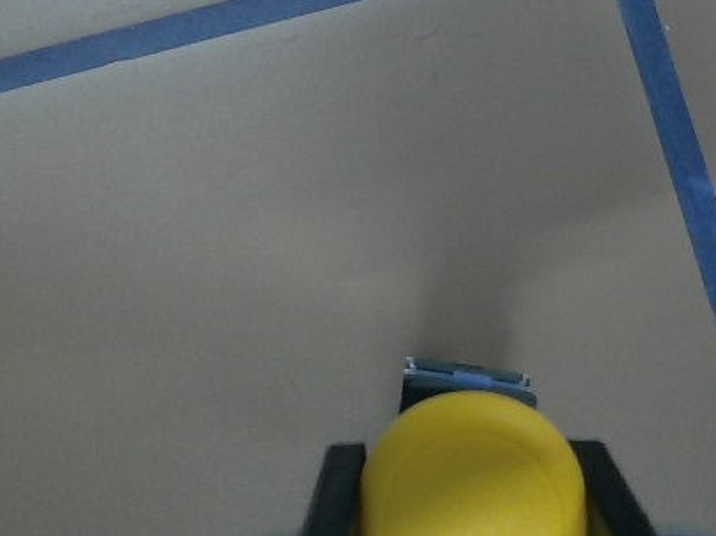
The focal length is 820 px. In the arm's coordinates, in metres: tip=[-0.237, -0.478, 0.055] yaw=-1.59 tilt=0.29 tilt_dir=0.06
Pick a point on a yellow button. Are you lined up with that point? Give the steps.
Yellow button: at (472, 482)
Where the gripper would land: (463, 494)
Offset right in the image ≈ 0.001 m
Offset up in the image ≈ 0.005 m
Image right, in the arm's axes = (cos(yaw), sin(yaw)) = (cos(-1.59), sin(-1.59)) = (-0.019, -1.000)
Image up, in the arm's axes = (-sin(yaw), cos(yaw)) = (1.000, -0.019)
Move = offset right × image right + offset up × image up = 0.001 × (-0.019, -1.000) + 0.005 × (1.000, -0.019) = (0.005, -0.001) m
Target = tip + move = (-0.237, -0.478) + (0.005, -0.001) = (-0.232, -0.479) m
Length of the move = √(0.005² + (-0.001)²) = 0.005 m
Lined up (within 0.02 m)? 0.005 < 0.02, so yes
